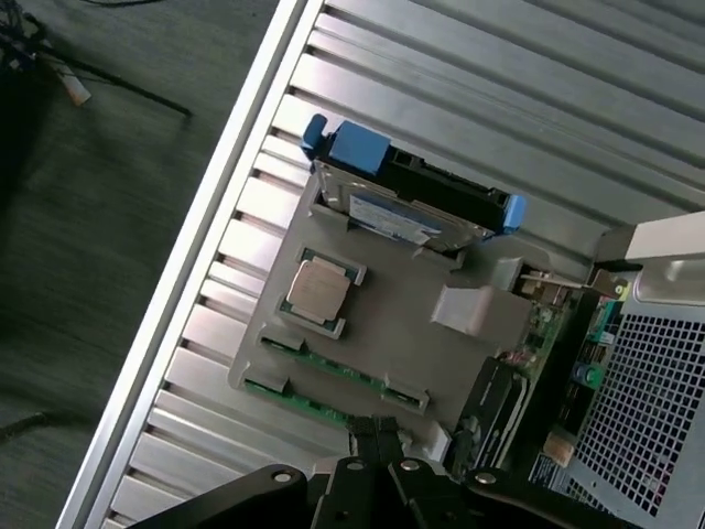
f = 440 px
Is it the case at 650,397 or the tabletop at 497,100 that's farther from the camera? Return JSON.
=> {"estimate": "tabletop"}
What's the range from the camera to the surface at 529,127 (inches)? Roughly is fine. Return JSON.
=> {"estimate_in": 15}
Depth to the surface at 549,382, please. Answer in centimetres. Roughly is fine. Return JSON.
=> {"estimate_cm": 36}
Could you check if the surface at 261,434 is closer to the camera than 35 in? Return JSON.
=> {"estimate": true}
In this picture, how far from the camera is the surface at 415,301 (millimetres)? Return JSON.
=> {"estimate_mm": 368}
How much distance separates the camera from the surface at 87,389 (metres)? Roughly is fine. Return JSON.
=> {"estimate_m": 1.20}
